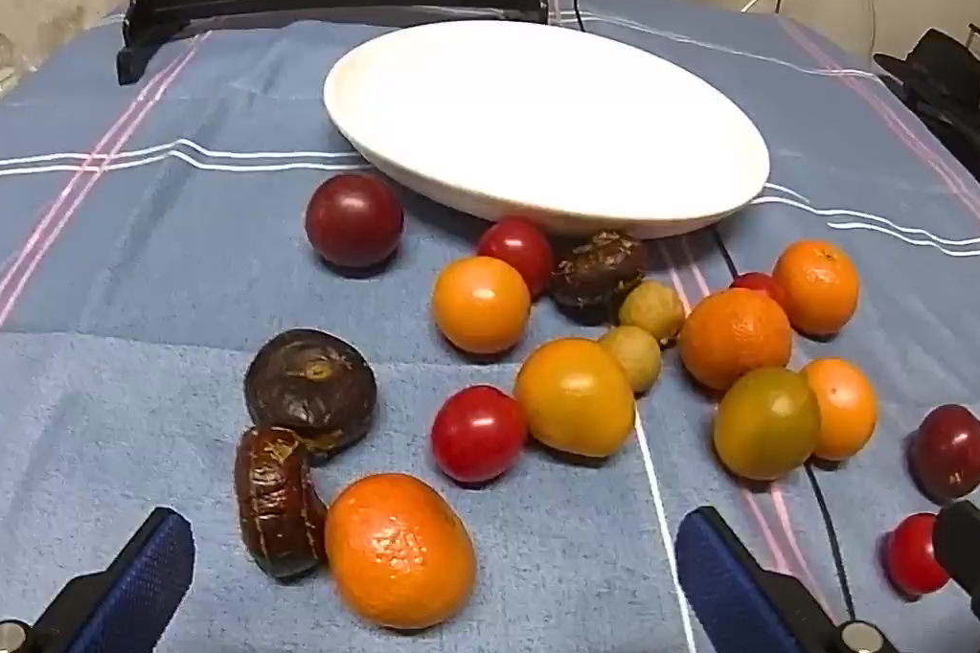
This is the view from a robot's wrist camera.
(1) For a two-finger grasp, how wide is the orange at pixel 396,548?
Solution: Roughly 3.6 centimeters.
(2) What's the camera's distance to the white plate at pixel 566,128?
Solution: That's 34.1 centimeters.
(3) How far off is the white plate at pixel 566,128 from the orange at pixel 396,548?
Solution: ~29.1 centimeters
(4) What's the camera depth reading for the orange at pixel 396,548?
Solution: I'd say 13.7 centimeters.
